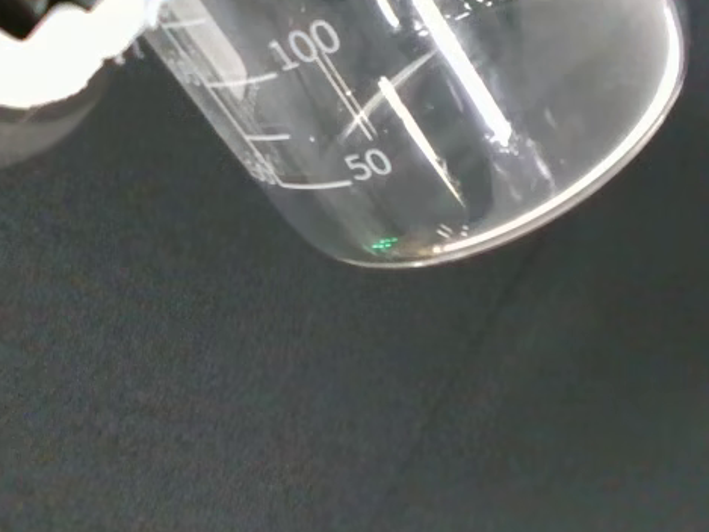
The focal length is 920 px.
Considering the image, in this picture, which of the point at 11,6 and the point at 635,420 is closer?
the point at 11,6

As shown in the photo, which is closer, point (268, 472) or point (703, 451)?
point (268, 472)

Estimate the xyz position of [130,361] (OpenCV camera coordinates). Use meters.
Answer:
(-0.071, 0.030, 0.291)

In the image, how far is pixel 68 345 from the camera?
0.28 m

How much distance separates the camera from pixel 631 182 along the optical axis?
37.8 cm

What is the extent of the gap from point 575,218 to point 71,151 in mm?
200

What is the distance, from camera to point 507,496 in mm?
402

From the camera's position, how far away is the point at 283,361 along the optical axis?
32.1cm

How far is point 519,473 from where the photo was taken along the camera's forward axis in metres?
0.40

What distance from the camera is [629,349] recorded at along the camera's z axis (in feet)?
1.35

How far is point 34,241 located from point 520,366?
204 mm

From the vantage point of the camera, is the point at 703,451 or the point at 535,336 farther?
the point at 703,451

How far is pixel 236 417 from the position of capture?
31.9 cm

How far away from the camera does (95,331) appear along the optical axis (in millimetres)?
282

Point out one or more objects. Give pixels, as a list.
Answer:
- held beaker [464, 77]

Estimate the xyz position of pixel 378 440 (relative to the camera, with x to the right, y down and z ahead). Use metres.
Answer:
(0.009, 0.067, 0.355)

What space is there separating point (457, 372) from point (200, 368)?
0.11 m

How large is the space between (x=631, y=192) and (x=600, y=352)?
7.1 centimetres
